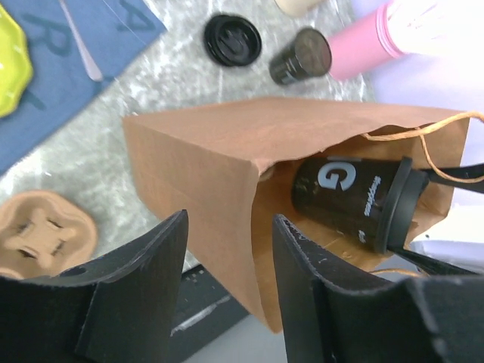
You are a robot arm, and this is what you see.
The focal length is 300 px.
Question: For alignment with the glossy lime plate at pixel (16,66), what lateral step should the arm take? Tell me briefly.
Answer: 27.0 cm left or so.

Question: For alignment with the soft blue cloth placemat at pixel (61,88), what lateral step should the arm take? Tell me briefly.
Answer: 23.6 cm left or so.

Question: For alignment with the metal spoon at pixel (93,71), what lateral step should the arm take? Tell me briefly.
Answer: 20.5 cm left or so.

Question: What's the along-axis gap between the gripper tips and the soft blue cloth placemat? Answer in a sentence.
Answer: It's 26.1 cm.

Question: Question for the scene: gripper goes 70 cm ahead in its facing direction — is the metal spoon at pixel (93,71) still beyond it? (yes/no)
Answer: no

Question: I want to know how far the glossy lime plate is from the camera. Tell me briefly.
Answer: 35.4 cm from the camera.

